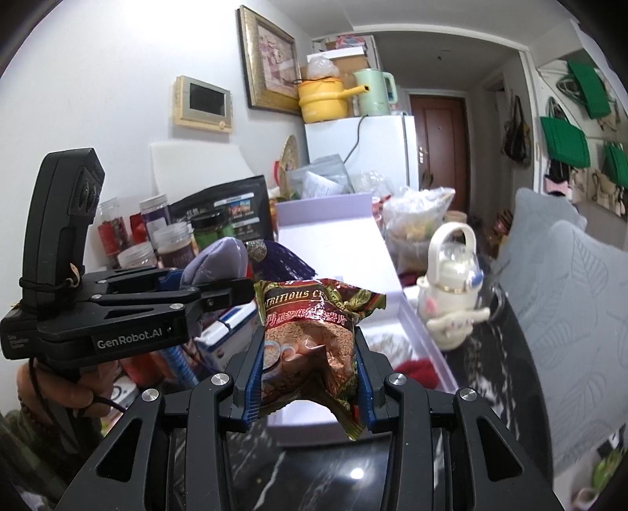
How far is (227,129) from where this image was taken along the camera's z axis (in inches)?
24.87

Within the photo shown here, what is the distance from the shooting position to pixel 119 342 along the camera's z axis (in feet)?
0.26

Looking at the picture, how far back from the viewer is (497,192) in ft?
7.26

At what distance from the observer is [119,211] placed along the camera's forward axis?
1.129 feet

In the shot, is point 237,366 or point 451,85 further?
point 451,85

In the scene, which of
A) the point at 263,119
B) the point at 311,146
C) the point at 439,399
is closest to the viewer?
the point at 439,399

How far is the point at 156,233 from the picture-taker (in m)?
0.31

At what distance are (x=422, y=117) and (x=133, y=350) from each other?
4.13 m

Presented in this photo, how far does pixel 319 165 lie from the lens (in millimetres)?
661

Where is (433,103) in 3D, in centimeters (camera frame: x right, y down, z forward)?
(191.5, -253.5, 273.3)

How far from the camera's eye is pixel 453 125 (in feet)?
9.04

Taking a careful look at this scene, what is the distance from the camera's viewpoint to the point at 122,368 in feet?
1.08

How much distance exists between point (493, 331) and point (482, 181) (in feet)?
11.14

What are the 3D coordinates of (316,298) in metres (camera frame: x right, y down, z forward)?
(0.004, 0.014, 0.109)

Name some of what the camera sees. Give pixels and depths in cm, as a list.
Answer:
- white teapot [451,295]: 28.8 cm
- snack bag [314,326]: 9.3 cm

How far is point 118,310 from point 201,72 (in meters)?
0.77

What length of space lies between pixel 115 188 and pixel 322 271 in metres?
0.47

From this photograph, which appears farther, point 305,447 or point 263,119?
point 263,119
